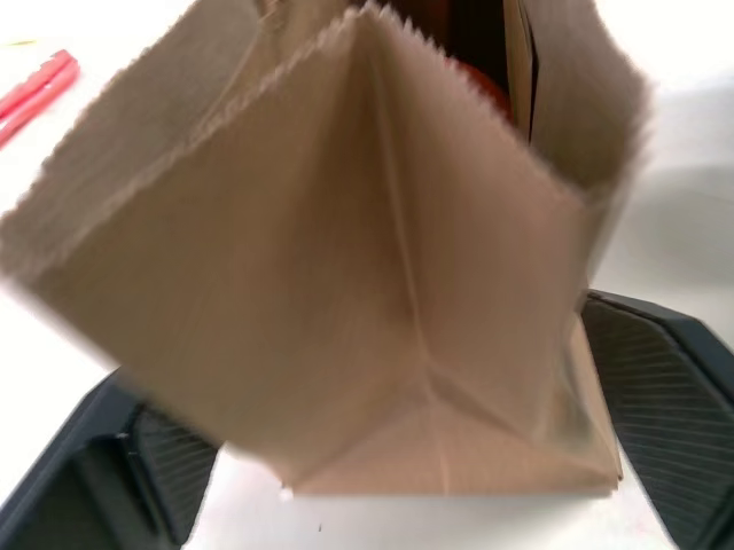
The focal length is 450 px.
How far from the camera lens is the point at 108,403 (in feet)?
0.207

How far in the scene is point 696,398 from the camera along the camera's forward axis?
0.203 ft

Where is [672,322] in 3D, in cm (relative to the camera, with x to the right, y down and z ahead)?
(4.7, 0.7, 6.9)

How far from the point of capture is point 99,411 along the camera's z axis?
0.203ft

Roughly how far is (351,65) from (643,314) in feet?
0.196

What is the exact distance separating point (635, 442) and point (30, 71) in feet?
1.568

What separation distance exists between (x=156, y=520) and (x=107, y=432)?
1.7cm

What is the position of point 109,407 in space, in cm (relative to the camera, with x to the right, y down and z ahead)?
(-3.6, 1.8, 6.3)

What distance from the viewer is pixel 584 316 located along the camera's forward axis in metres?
0.087

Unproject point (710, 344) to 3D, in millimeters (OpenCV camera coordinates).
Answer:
(50, 10, 65)

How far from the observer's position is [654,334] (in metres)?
0.070

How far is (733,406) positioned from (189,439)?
78 millimetres

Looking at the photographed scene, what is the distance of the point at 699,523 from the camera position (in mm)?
63

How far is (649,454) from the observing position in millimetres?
73

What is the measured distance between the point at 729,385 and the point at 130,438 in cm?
7.9

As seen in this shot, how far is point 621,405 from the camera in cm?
7.9

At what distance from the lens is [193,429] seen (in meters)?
0.075
